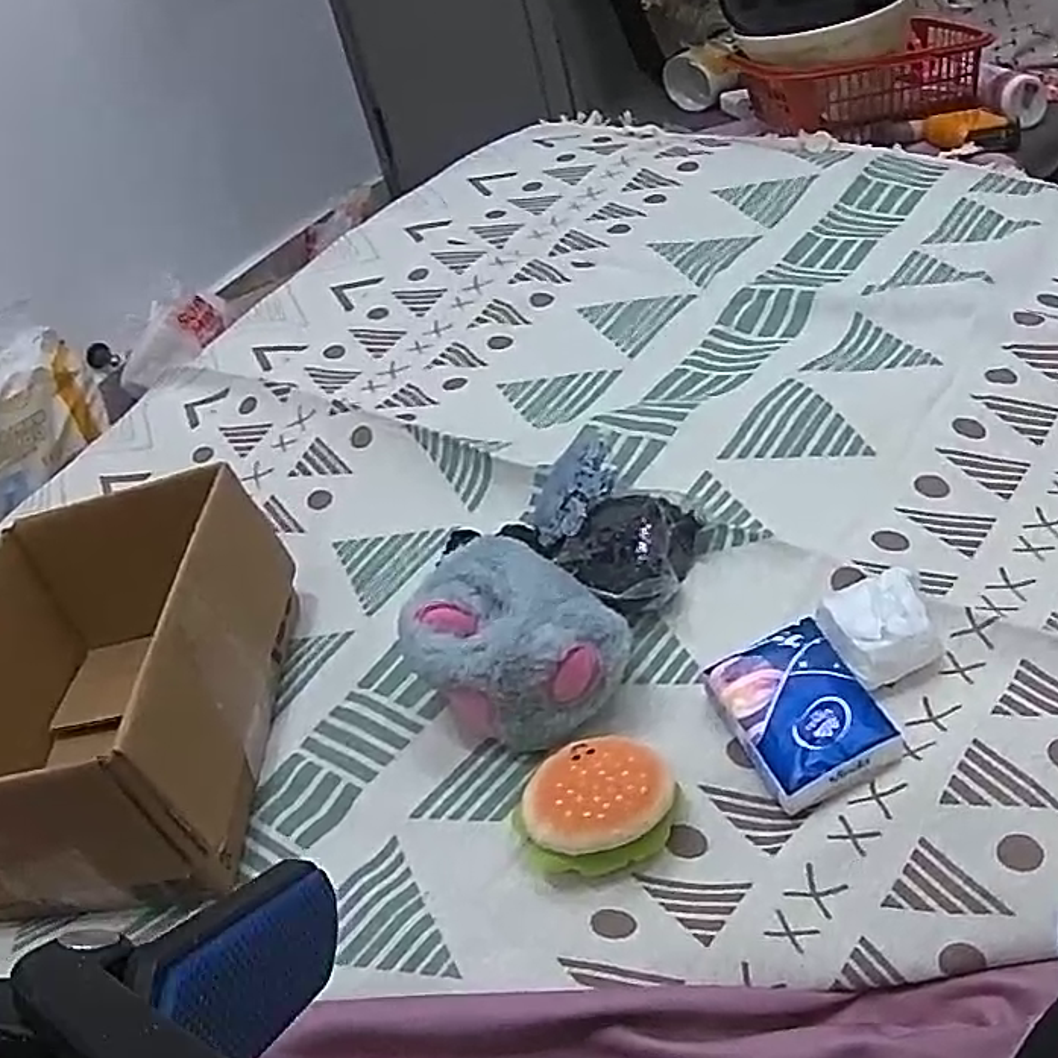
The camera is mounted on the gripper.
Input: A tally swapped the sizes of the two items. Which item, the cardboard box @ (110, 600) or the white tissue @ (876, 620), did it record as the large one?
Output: the white tissue
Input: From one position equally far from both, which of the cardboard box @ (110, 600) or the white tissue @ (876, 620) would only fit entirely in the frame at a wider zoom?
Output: the cardboard box
